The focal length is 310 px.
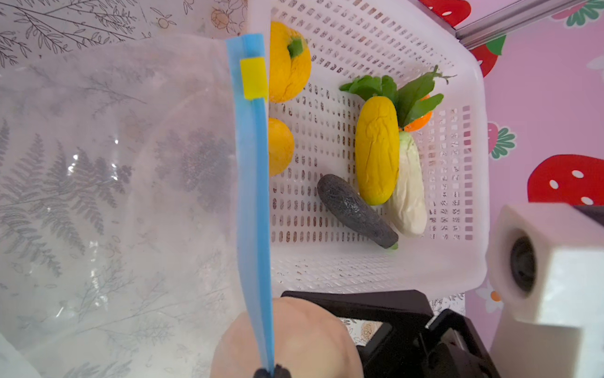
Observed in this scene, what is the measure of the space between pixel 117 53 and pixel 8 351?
21.2 cm

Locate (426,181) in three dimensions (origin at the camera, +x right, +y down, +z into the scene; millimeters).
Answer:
(173, -7, 461)

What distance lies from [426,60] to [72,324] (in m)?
0.433

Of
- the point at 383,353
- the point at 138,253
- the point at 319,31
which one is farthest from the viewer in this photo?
the point at 319,31

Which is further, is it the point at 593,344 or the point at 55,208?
the point at 55,208

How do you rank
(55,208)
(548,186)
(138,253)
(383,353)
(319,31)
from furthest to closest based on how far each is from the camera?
(548,186)
(319,31)
(138,253)
(55,208)
(383,353)

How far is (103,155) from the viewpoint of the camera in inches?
8.97

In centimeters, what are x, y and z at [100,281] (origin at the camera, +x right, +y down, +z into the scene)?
(-15.2, 6.4, 21.8)

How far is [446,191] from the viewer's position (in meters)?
0.443

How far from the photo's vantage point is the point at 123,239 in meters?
0.231

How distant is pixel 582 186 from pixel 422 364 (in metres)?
0.556

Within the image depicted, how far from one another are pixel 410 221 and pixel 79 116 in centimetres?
37.7

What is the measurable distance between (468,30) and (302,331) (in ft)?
2.401

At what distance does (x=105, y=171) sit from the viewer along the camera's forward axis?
0.227m

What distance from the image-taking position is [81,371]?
0.205 meters

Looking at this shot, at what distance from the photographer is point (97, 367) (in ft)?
0.696

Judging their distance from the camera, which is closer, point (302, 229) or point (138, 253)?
point (138, 253)

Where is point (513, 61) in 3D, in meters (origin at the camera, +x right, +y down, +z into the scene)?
(0.393, -0.220, 0.641)

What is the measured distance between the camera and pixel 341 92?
0.407 metres

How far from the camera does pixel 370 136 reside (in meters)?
0.383

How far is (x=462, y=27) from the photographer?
0.679 metres

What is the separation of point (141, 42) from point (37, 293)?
194 mm

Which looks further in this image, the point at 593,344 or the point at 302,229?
the point at 302,229
